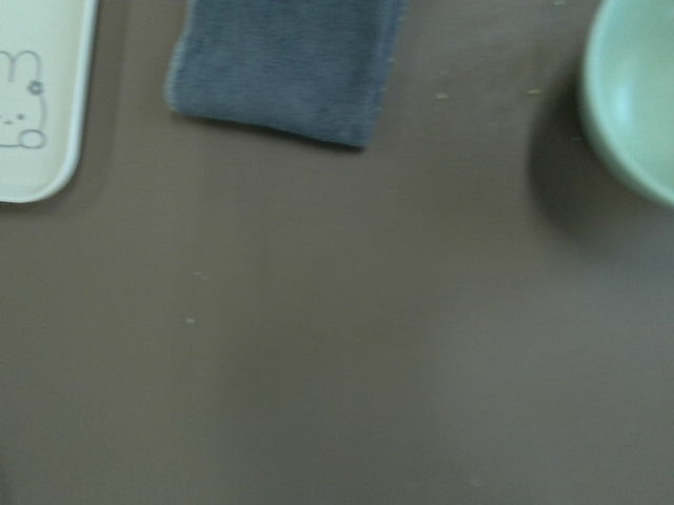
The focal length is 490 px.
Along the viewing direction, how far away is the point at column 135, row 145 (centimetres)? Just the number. 29.7
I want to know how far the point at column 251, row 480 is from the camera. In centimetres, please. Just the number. 28.4
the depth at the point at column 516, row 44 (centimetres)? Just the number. 26.6
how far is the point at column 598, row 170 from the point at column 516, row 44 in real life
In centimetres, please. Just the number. 8.2
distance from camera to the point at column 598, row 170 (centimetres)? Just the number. 26.0
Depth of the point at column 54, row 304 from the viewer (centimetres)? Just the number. 30.3
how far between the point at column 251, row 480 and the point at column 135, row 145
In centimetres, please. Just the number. 21.2
